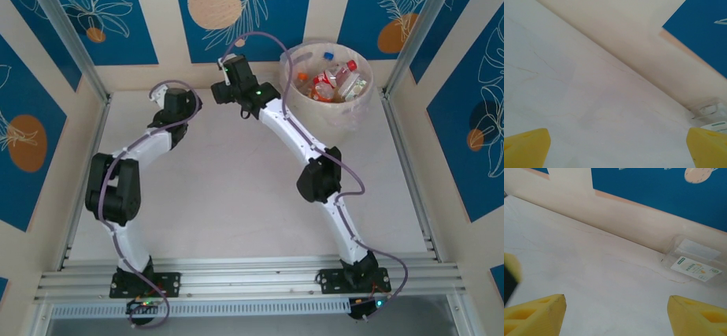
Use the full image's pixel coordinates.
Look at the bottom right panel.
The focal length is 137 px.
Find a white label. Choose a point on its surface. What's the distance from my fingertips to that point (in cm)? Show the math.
Where the fingertips would meet: at (616, 301), depth: about 9.4 cm
White label: at (695, 268), depth: about 30.8 cm
Forward = object depth - fingertip depth = 30.8 - 9.4 = 21.4 cm
Right of the fingertips: about 18.1 cm
Down from the fingertips: about 0.5 cm
Distance = sqrt(forward^2 + right^2 + down^2) = sqrt(21.4^2 + 18.1^2 + 0.5^2) = 28.0 cm
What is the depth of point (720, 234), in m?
0.27
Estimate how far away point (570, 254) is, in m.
0.37
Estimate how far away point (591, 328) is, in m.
0.28
